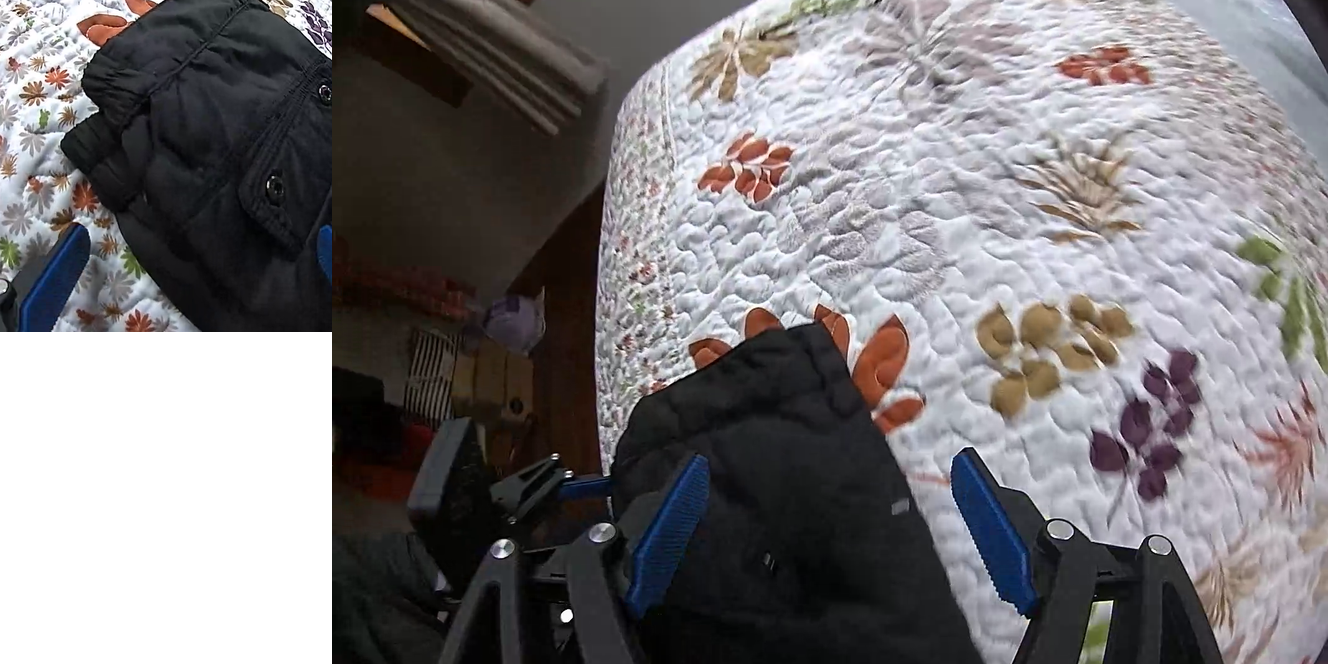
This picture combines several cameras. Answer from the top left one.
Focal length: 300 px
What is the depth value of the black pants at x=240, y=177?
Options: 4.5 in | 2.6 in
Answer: 4.5 in
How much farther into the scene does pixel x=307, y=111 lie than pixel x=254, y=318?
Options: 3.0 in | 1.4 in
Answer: 1.4 in
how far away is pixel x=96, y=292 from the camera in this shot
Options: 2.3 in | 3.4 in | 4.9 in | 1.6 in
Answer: 4.9 in
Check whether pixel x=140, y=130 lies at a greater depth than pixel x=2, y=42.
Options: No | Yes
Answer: No
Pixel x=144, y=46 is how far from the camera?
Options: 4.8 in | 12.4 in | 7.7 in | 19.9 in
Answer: 4.8 in
